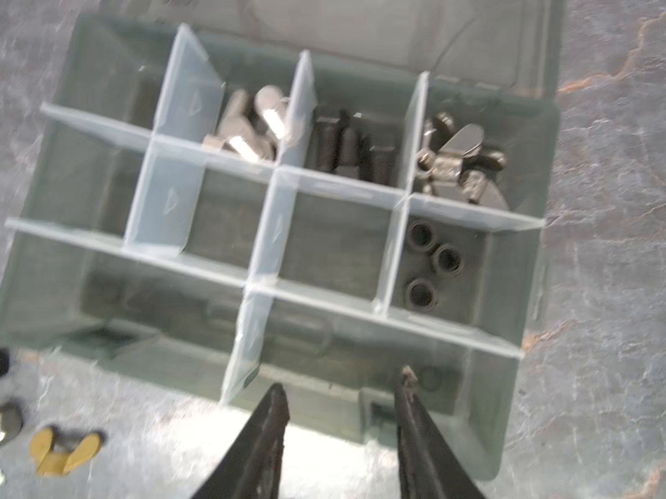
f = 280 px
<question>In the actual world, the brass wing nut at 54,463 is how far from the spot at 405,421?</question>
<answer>0.260 meters</answer>
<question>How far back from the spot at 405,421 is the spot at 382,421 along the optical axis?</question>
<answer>0.086 meters</answer>
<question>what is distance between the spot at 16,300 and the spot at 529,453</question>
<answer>0.343 meters</answer>
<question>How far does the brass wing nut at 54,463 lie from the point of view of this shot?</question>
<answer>0.202 meters</answer>
